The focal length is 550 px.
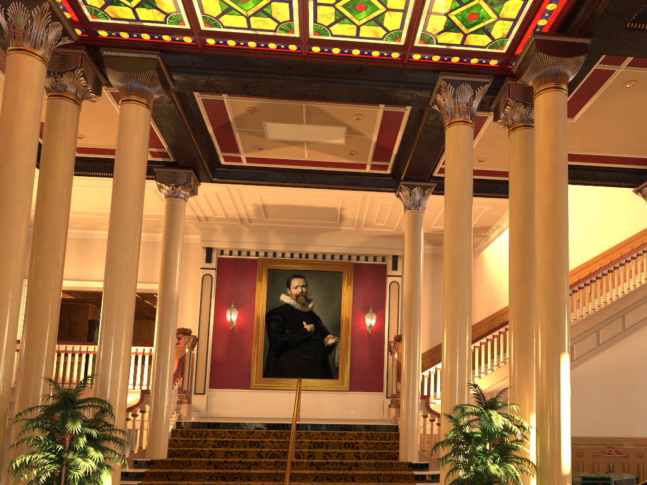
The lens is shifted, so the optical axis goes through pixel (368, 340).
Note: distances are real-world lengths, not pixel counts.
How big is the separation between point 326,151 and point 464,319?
15.2ft

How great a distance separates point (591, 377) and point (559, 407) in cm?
629

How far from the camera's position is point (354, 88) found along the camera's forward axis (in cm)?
702

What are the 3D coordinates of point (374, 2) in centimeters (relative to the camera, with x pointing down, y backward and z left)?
(-364, -592, -3)

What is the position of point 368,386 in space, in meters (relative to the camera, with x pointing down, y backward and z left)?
(1.20, -14.40, -0.05)

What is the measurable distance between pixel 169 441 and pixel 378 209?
661cm

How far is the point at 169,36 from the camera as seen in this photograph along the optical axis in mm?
6535

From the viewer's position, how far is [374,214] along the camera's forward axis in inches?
505

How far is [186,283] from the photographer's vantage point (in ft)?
47.7

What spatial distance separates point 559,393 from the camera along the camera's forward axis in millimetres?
5611

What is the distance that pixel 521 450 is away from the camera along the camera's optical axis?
6367mm

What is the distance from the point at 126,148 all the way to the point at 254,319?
8.14 metres

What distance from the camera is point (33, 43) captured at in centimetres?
558

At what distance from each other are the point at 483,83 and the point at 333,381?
8.96 metres

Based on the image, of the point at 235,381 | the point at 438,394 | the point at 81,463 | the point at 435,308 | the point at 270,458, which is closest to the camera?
the point at 81,463

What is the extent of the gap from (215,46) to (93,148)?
4.02 meters

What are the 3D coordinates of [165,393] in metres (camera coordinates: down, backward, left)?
(0.89, -9.20, 3.35)

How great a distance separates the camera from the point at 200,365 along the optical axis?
45.8 feet

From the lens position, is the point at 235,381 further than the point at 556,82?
Yes

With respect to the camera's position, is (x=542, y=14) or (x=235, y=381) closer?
(x=542, y=14)

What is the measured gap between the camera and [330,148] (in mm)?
9340

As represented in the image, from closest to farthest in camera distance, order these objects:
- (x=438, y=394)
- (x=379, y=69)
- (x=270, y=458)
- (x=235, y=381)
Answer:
(x=379, y=69), (x=270, y=458), (x=438, y=394), (x=235, y=381)

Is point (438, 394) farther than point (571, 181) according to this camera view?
Yes
